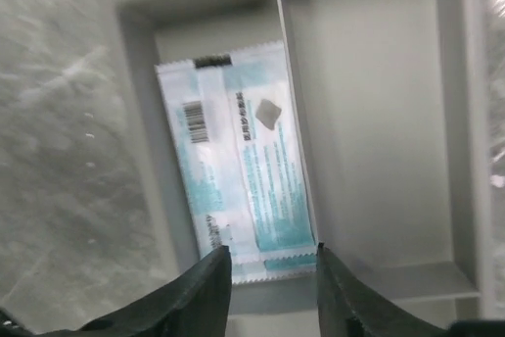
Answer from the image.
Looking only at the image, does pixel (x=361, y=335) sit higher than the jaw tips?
no

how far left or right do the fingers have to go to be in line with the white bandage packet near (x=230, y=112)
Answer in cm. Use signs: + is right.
-2.1

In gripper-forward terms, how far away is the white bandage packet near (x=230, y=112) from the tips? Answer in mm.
68

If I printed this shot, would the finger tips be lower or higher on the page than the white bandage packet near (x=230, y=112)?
lower

